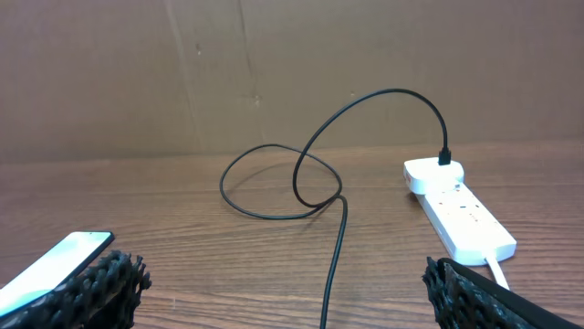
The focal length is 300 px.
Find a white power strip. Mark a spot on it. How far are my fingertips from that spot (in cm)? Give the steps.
Where the fingertips would meet: at (288, 271), depth ≈ 9.5 cm
White power strip: at (479, 242), depth ≈ 30.7 cm
Forward = object depth - fingertip depth = 30.7 - 9.5 = 21.2 cm
Right of the fingertips ≈ 19.9 cm
Down from the fingertips ≈ 4.8 cm
Straight-line distance = √(forward² + right² + down²) = √(21.2² + 19.9² + 4.8²) = 29.5 cm
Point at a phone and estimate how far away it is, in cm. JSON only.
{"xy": [71, 255], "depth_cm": 38.8}
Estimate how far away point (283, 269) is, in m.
0.34
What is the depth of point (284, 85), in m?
0.58
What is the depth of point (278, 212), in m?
0.44
